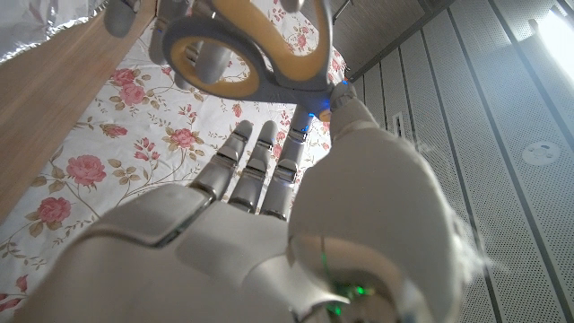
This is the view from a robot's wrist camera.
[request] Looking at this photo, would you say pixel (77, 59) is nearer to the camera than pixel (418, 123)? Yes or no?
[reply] Yes
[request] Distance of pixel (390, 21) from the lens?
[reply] 1.68 metres
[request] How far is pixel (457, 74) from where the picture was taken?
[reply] 1.32 metres
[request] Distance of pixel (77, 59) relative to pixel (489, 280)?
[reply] 1.56 metres
